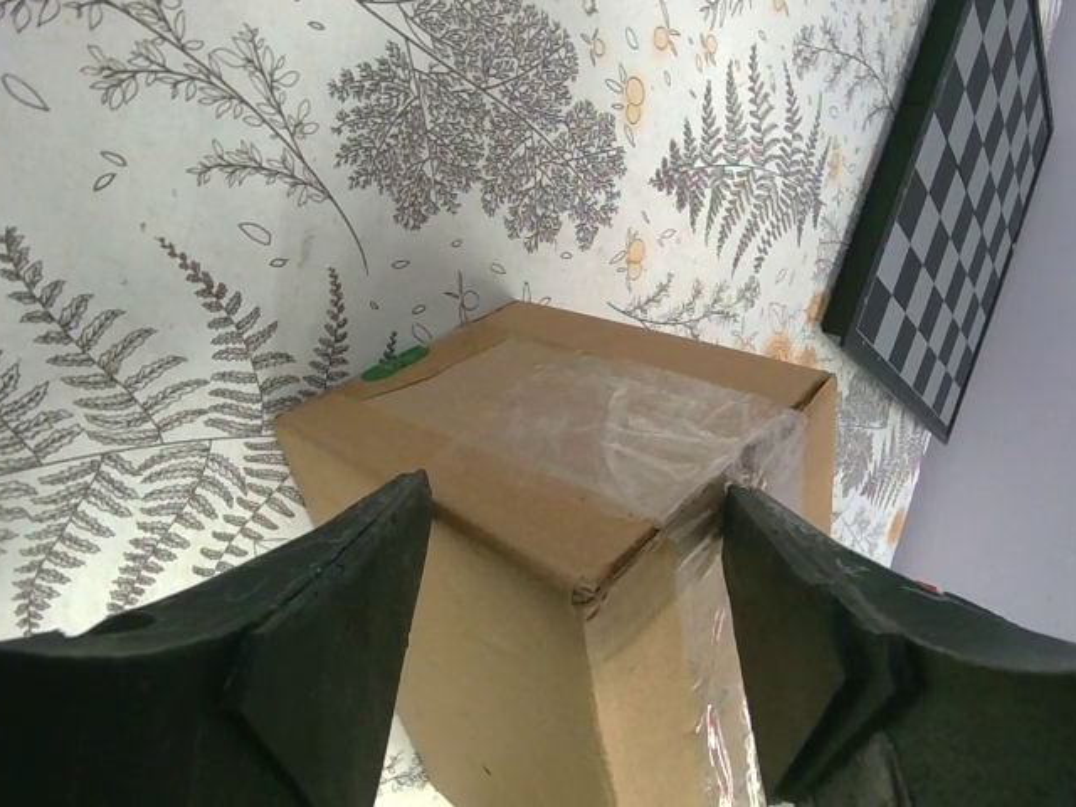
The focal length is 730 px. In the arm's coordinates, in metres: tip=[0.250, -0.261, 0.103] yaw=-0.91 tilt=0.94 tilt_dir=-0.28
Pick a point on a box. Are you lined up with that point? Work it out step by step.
Box: at (547, 454)
Spot straight below the gripper: (579, 502)
Error right in the picture ≈ 0.005 m (measured in the arm's xy plane; from this camera angle, the point appears left of the landing spot)
Error up in the picture ≈ 0.004 m
Picture right, in the arm's axes = (cos(yaw), sin(yaw)) = (cos(-0.91), sin(-0.91)) = (0.614, -0.790)
Picture up, in the arm's axes = (-sin(yaw), cos(yaw)) = (0.790, 0.614)
Move = error right * picture right + error up * picture up = 0.005 * (0.614, -0.790) + 0.004 * (0.790, 0.614) = (0.006, -0.001) m
Target = tip + move = (0.250, -0.261) + (0.006, -0.001) = (0.256, -0.262) m
Distance to move = sqrt(0.006^2 + (-0.001)^2) = 0.006 m
Lined up (within 0.02 m)? 0.006 < 0.02, so yes
